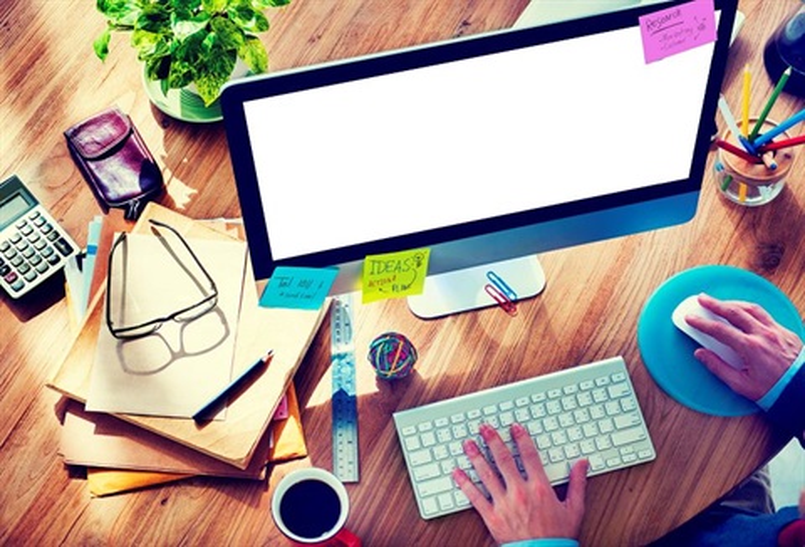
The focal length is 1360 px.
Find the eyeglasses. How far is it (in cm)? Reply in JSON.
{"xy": [175, 316], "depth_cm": 158.0}
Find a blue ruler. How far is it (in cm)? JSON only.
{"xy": [344, 391], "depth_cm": 159.0}
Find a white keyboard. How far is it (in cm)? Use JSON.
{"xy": [549, 418], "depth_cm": 156.9}
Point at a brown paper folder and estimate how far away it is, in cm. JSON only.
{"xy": [249, 348], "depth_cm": 157.9}
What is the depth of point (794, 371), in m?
1.568
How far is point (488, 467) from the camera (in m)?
1.541
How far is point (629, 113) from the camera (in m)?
1.455
